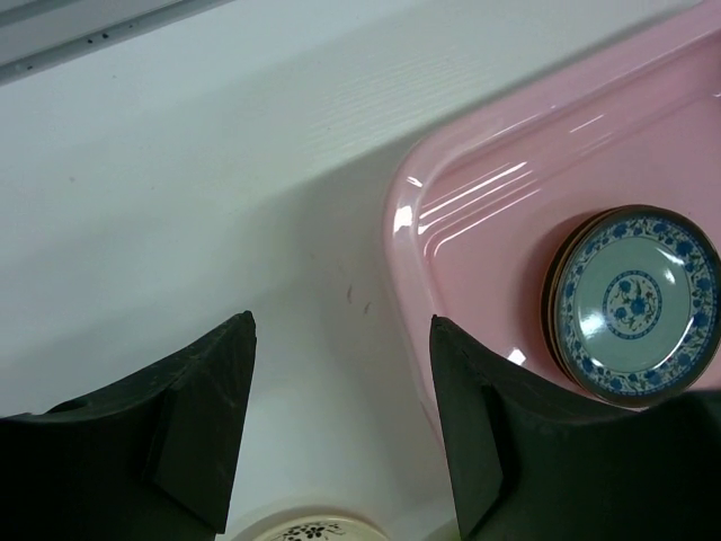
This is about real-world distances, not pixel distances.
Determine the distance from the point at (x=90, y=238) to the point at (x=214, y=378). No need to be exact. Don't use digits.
twenty-three centimetres
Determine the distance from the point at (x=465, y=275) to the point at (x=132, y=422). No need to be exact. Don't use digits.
twenty-nine centimetres
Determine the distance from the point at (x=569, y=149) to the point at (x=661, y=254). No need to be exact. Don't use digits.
eleven centimetres
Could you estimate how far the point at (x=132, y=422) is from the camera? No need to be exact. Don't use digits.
seven centimetres
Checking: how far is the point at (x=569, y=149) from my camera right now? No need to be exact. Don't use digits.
thirty-five centimetres
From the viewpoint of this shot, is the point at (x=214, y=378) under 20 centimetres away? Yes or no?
yes
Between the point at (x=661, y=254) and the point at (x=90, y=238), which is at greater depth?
the point at (x=661, y=254)
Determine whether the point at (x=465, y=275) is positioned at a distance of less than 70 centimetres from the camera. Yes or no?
yes
